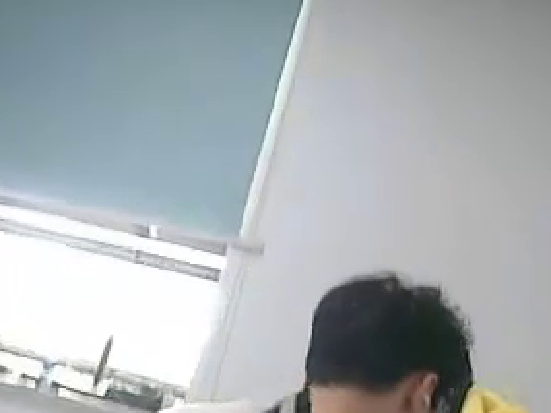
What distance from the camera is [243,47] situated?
126.32 inches

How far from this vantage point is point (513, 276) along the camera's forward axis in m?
2.742

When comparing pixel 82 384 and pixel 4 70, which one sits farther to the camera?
pixel 4 70

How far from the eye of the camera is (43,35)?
10.996ft

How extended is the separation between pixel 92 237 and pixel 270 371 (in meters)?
0.794

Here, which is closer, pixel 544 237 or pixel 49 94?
pixel 544 237

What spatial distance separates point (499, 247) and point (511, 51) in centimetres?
70.7

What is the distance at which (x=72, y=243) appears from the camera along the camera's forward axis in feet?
10.196

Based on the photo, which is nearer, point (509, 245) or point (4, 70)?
point (509, 245)

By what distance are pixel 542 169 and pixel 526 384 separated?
71.3 cm

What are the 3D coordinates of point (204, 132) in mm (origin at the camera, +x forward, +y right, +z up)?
(3128, -244, 256)

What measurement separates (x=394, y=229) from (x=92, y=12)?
1.396 meters

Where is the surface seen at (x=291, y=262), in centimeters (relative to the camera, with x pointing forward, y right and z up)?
(290.7, 5.4, -18.5)

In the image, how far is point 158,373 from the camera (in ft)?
9.630

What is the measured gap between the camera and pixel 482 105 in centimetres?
296.3

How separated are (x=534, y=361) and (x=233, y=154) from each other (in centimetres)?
122.8

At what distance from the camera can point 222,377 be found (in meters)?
2.822

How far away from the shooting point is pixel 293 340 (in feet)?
9.248

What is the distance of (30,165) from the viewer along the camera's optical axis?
3.192 m

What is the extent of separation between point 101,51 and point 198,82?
385mm

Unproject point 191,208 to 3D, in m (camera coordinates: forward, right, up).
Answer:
(3.047, -0.286, -0.008)
